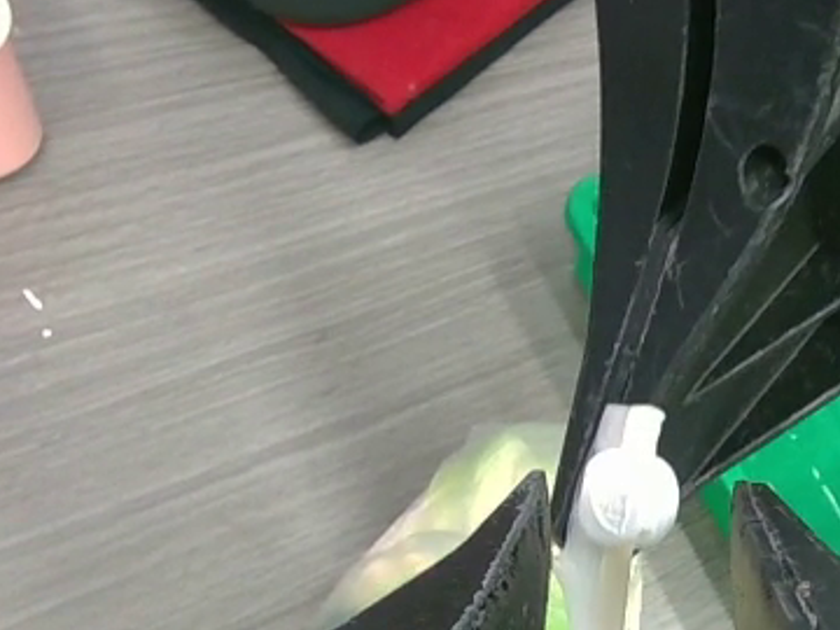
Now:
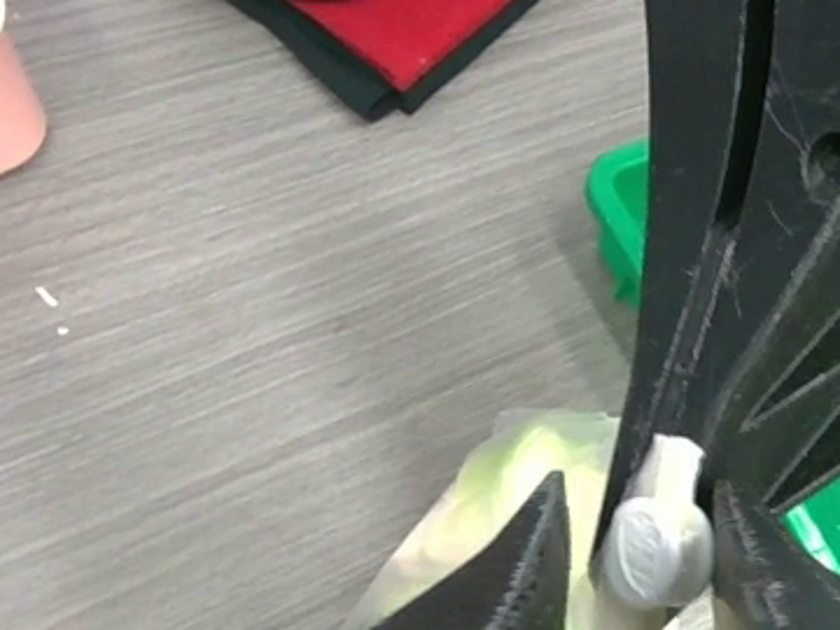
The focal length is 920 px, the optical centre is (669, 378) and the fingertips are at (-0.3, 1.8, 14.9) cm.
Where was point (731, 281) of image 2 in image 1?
[674, 274]
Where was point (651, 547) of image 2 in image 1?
[620, 491]
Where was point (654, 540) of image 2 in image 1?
[623, 484]
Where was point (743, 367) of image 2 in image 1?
[685, 352]
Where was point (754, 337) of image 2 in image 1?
[695, 326]
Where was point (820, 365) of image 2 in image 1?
[758, 342]
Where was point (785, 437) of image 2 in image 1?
[726, 403]
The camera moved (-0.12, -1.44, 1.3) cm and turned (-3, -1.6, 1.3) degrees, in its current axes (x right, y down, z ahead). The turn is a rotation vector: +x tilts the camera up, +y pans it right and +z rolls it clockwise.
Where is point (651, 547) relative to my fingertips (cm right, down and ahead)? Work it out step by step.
Same point in image 1: (620, 491)
Lens distortion: small
With the camera's turn undone = (620, 491) rotated by (3, 1.6, -1.3) degrees = (648, 443)
Shift in y = 443 - 547 = -104 px
Pixels from centre = 443 - 378 = 65 px
Depth = (focal length * move down - pixels from centre * move ahead) / shift = (920 * (-1.44) - 65 * 1.3) / (-104) = (-1324.8 - 84.5) / (-104) = -1409.3 / (-104) = 13.6 cm
Right of the camera = (x - centre x) * depth / focal length = (651 - 669) * 13.6 / 920 = -0.3 cm
Down from the camera = (y - centre y) * depth / focal length = (547 - 378) * 13.6 / 920 = 2.5 cm
Offset = (right, down, depth) - fingertips = (-0.3, 2.5, 13.6) - (-0.3, 1.8, 14.9) = (0.0, 0.7, -1.3) cm
Between the fingers? yes
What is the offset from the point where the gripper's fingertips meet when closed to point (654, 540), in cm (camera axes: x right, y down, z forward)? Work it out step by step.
Same point in image 1: (623, 484)
Lens distortion: small
With the camera's turn undone = (623, 484) rotated by (3, 1.6, -1.3) degrees = (651, 436)
Shift in y = 436 - 540 = -104 px
Pixels from centre = 436 - 378 = 58 px
Depth = (focal length * move down - pixels from centre * move ahead) / shift = (920 * (-1.44) - 58 * 1.3) / (-104) = (-1324.8 - 75.4) / (-104) = -1400.2 / (-104) = 13.5 cm
Right of the camera = (x - centre x) * depth / focal length = (654 - 669) * 13.5 / 920 = -0.2 cm
Down from the camera = (y - centre y) * depth / focal length = (540 - 378) * 13.5 / 920 = 2.4 cm
Offset = (right, down, depth) - fingertips = (-0.2, 2.4, 13.5) - (-0.3, 1.8, 14.9) = (0.1, 0.6, -1.4) cm
Between the fingers? yes
